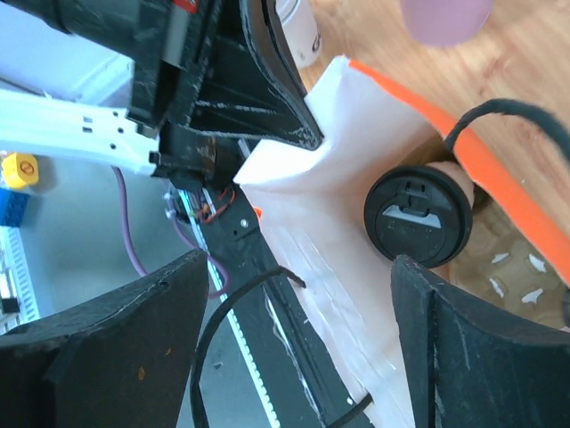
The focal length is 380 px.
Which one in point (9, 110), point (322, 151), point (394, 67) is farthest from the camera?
point (394, 67)

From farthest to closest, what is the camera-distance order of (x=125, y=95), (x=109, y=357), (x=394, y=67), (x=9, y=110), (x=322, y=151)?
(x=125, y=95)
(x=394, y=67)
(x=9, y=110)
(x=322, y=151)
(x=109, y=357)

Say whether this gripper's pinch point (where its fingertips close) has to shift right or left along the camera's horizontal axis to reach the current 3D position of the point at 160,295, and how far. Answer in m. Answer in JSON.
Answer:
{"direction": "left", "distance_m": 0.039}

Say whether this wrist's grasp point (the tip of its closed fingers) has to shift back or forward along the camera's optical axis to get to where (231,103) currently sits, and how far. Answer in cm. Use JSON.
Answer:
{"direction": "forward", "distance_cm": 5.7}

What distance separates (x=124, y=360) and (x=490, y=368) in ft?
0.247

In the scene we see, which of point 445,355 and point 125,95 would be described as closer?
point 445,355

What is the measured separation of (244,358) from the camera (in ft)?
1.664

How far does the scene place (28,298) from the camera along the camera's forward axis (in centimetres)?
69.6

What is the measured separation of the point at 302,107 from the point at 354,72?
0.034 meters

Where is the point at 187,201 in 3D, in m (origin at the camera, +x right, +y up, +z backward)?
(-0.143, 0.019, -0.582)

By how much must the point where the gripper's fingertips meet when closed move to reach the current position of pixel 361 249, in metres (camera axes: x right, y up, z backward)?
(0.058, -0.012, -0.163)

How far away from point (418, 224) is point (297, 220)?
117mm

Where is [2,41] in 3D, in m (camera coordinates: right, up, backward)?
(-0.412, 0.253, -0.587)

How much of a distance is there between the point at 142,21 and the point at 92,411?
5.26 inches

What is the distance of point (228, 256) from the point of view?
1.763 feet

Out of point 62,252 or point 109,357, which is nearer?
point 109,357

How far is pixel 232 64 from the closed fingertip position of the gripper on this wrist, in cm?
10.1

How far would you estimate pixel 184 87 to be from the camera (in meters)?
0.185

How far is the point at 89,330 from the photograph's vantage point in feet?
0.253

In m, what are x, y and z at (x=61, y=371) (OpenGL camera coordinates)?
(-0.038, -0.027, -0.067)

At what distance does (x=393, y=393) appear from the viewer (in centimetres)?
22.3

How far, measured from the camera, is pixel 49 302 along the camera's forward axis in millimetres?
676

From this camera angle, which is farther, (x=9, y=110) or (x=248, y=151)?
(x=248, y=151)

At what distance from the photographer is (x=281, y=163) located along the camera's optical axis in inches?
9.60

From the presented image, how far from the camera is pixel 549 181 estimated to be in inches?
15.27

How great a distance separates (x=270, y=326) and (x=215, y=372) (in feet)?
0.342
